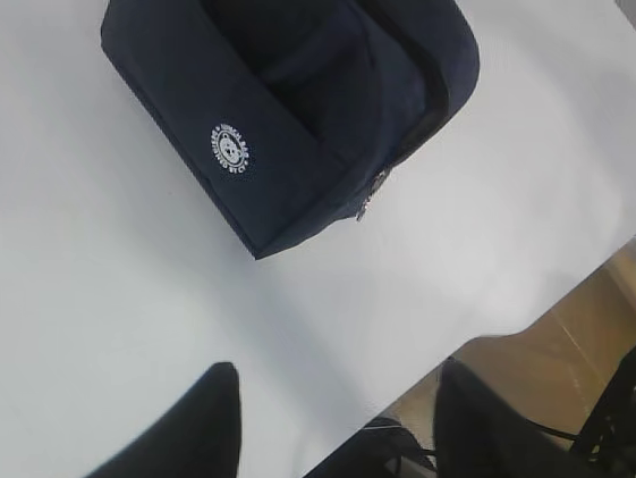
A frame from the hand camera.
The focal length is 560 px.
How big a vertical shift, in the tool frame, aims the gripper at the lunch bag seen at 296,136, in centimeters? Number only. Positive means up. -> 1.6
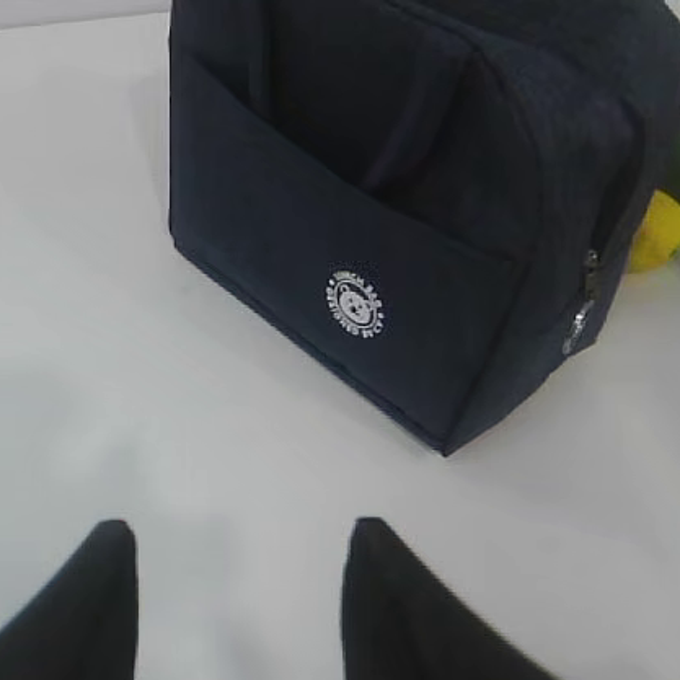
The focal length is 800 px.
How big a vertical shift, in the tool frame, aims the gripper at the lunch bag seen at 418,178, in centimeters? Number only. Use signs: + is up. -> 3.2
